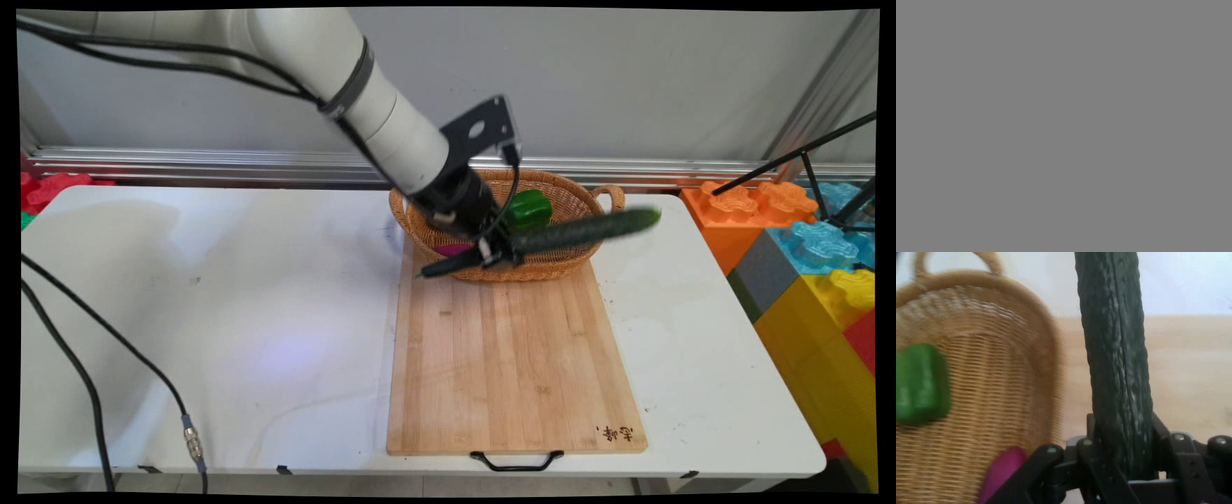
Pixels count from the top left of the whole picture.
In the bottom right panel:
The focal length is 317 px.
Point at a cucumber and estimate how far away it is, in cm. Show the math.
Pixel: (1119, 373)
Opposite edges: (1090, 367), (1147, 361)
Size in the image = √((1147 - 1090)² + (367 - 361)²) = 57 px
Physical size ≈ 2.7 cm
Distance = focal length · physical size / size in the image = 317 · 2.7 / 57 = 15.0 cm
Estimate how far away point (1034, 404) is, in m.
0.367
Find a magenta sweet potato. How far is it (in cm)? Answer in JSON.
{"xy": [1001, 470], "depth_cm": 30.1}
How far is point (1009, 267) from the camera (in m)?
0.450
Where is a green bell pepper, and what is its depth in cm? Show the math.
Pixel: (919, 383)
Opposite edges: (923, 343), (923, 424)
Size in the image = 424 - 343 = 81 px
Physical size ≈ 9.0 cm
Distance = focal length · physical size / size in the image = 317 · 9.0 / 81 = 35.2 cm
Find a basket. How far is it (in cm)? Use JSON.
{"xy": [996, 409], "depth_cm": 37.6}
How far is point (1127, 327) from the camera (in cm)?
14.2
